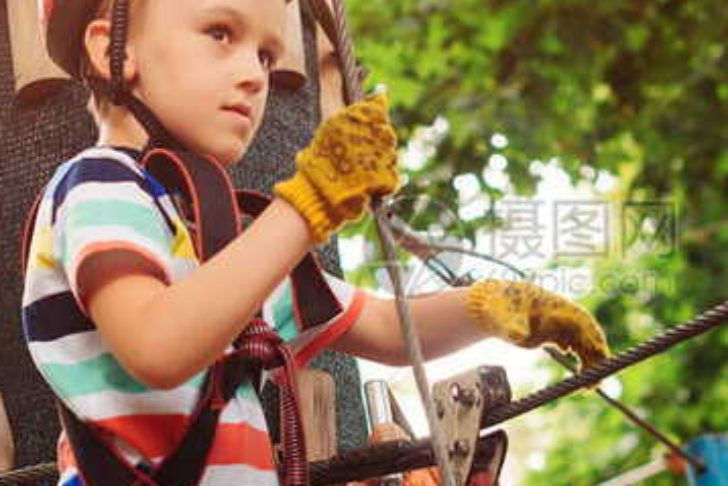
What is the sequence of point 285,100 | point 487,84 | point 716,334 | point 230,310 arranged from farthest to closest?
point 716,334 > point 487,84 > point 285,100 > point 230,310

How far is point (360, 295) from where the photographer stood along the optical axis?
214 cm

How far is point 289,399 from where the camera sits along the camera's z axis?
1.83 m

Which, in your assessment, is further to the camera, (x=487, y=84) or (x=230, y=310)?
(x=487, y=84)

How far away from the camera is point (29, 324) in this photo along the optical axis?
1.80 meters

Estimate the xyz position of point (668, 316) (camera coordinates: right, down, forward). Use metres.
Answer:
(1.58, 0.38, 8.65)

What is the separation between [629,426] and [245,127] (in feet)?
27.0

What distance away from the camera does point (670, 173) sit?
312 inches

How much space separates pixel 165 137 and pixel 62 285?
21 cm

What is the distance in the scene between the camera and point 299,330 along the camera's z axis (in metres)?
2.07

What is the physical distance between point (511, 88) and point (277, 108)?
465 centimetres

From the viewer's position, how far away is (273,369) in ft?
6.12

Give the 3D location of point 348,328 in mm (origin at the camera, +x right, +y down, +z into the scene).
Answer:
(-19, 107, 2116)

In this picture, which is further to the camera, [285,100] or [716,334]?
[716,334]

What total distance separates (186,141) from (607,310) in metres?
7.04

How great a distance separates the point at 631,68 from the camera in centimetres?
761

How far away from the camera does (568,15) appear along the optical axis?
7.25 metres

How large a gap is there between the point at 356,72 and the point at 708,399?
286 inches

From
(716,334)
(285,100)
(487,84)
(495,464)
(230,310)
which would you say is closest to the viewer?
(230,310)

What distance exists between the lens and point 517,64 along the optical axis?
730cm

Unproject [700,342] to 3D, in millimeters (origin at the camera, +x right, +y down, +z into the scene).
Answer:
(1777, 527, 8777)

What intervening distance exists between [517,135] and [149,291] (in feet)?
17.3
